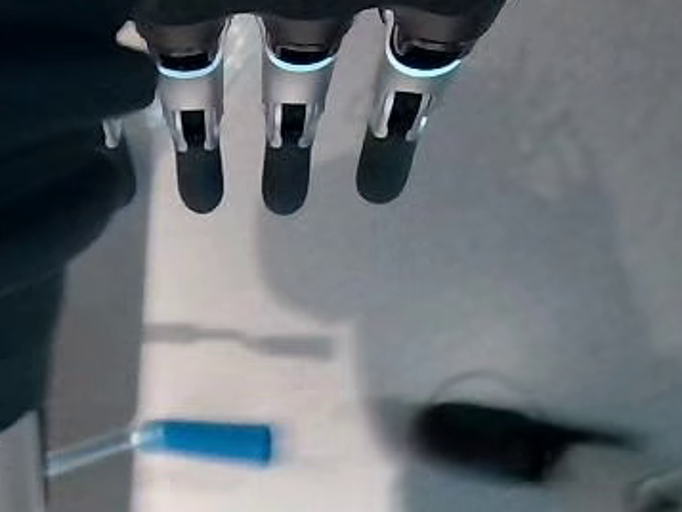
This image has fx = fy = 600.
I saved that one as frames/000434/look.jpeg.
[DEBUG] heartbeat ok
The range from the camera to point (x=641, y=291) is 61.9 cm.
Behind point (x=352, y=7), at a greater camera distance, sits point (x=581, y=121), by 56.1 cm.
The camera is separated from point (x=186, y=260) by 64.7 cm.
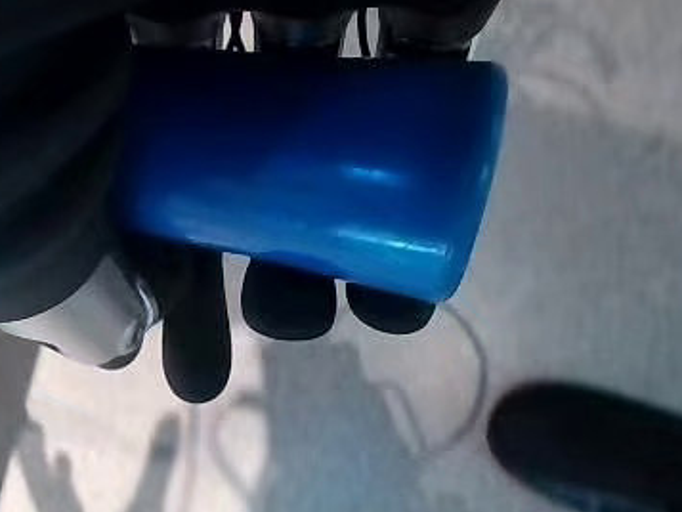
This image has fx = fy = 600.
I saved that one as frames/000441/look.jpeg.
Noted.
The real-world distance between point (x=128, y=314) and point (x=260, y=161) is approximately 3.1 cm.
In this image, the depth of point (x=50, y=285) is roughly 7.1 cm.
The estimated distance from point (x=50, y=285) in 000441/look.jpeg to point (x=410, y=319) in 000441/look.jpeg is 7.5 cm.
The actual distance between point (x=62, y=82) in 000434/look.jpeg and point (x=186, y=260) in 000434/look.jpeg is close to 61.1 cm.
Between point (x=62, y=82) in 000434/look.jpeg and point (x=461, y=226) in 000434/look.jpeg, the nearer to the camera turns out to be point (x=62, y=82) in 000434/look.jpeg.
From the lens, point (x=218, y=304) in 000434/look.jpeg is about 63.9 cm away.
